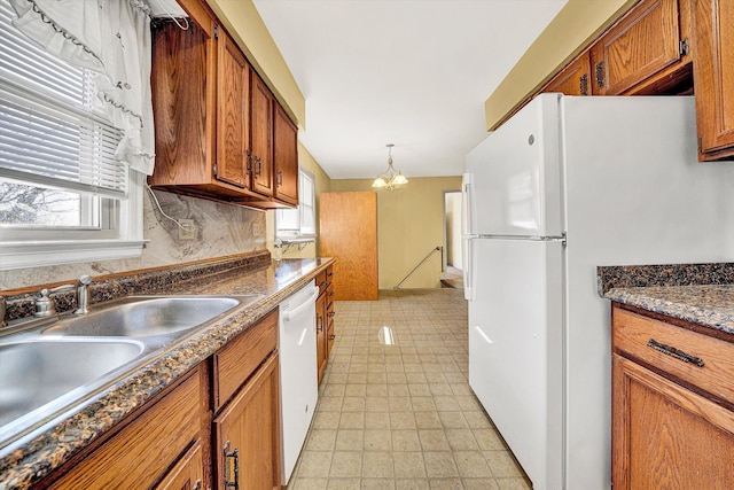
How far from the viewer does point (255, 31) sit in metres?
1.66

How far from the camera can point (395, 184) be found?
4.38m

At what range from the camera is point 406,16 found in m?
1.77

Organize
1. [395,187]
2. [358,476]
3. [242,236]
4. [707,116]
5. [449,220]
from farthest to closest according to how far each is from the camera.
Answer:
[449,220] > [395,187] > [242,236] > [358,476] > [707,116]

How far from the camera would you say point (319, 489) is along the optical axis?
1.35 metres

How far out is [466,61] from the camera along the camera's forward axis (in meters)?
2.23

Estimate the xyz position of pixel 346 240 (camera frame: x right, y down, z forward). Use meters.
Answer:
(-0.36, -0.08, 5.37)

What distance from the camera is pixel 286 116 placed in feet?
7.45

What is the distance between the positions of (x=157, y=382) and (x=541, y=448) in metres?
1.39

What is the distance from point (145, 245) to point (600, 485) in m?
2.08

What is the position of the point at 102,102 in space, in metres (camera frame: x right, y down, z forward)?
(-0.90, -0.48, 1.02)

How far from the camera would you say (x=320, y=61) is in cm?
220

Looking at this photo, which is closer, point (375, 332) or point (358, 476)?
point (358, 476)

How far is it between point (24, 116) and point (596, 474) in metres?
2.29

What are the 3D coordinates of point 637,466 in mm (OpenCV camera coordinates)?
(923, 756, 1021)

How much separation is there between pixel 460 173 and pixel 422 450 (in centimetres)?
528

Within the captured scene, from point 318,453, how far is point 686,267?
185cm

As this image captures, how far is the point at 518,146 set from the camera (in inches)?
52.7

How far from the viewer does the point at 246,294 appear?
3.81 ft

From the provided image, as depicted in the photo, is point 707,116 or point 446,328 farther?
point 446,328

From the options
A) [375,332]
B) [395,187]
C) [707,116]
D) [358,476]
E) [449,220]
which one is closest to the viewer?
[707,116]

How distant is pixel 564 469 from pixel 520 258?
85 cm
